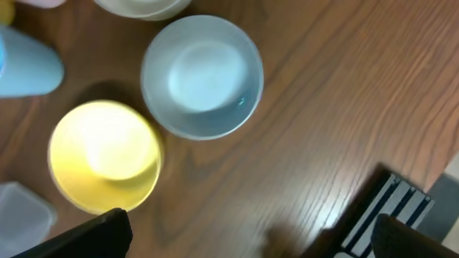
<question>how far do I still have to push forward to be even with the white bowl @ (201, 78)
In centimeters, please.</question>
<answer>22.1 centimeters</answer>
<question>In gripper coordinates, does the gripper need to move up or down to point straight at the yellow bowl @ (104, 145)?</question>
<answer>Down</answer>
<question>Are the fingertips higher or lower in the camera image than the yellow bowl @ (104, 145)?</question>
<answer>Lower</answer>
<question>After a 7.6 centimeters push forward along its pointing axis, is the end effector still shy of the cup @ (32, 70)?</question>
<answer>Yep</answer>
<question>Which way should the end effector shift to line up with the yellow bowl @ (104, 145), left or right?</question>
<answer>Left</answer>
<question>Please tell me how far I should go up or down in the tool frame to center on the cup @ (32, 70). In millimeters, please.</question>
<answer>Up by 29 millimeters</answer>
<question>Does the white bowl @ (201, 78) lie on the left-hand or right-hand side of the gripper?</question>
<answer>Left</answer>
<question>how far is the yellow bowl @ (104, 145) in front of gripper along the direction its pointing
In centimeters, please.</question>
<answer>20.0 centimeters</answer>
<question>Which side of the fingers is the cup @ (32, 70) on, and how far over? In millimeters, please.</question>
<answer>Left by 218 millimeters</answer>
